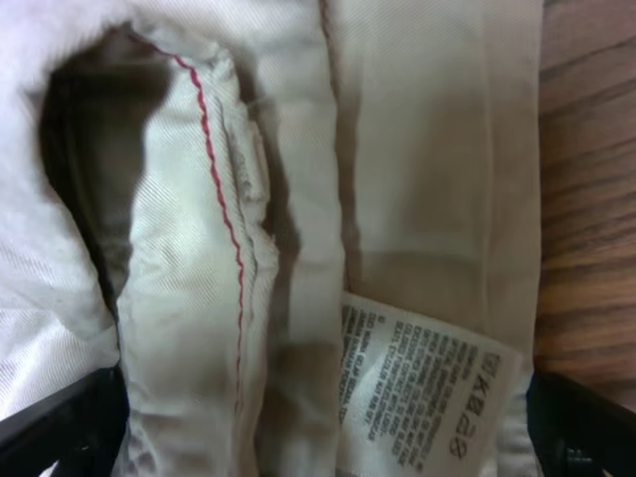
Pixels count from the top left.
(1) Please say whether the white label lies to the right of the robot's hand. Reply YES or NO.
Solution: YES.
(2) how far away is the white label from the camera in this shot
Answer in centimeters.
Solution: Approximately 8.5 cm.
